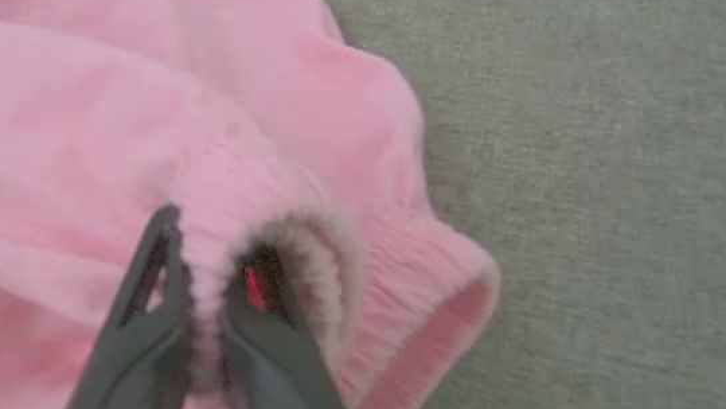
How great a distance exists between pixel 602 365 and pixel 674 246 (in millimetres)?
38

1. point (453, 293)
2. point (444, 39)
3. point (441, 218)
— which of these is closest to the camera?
point (453, 293)

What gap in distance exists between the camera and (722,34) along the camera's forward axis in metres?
0.227

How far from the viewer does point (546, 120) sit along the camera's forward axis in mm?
209

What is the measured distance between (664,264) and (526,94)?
6.1 centimetres

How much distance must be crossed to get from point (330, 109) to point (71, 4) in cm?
11.4

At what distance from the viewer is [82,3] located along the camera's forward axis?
0.226 meters

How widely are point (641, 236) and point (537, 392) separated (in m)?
0.051

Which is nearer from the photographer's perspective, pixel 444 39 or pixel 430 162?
pixel 430 162

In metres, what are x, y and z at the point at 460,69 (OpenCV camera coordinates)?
(0.030, -0.043, 0.219)

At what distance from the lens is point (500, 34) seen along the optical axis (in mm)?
228

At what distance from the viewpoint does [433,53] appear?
0.732ft

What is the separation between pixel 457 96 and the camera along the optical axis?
0.698 ft

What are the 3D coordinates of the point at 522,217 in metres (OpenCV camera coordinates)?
(0.041, 0.003, 0.191)

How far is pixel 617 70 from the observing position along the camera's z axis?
0.219 m

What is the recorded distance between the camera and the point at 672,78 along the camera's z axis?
0.217 metres

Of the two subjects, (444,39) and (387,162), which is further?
(444,39)
